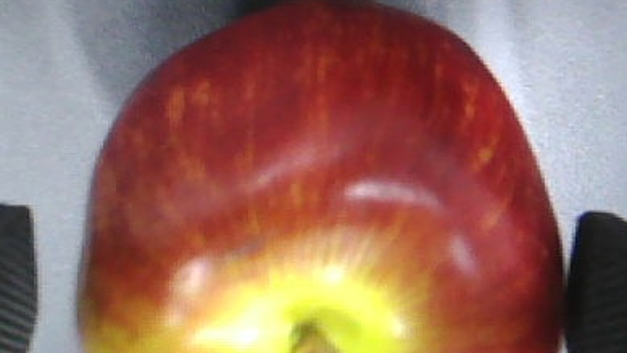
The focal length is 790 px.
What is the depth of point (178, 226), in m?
0.099
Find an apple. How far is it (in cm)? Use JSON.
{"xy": [321, 279], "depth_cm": 9.7}
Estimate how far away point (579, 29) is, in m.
0.163
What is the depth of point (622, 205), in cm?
17.9
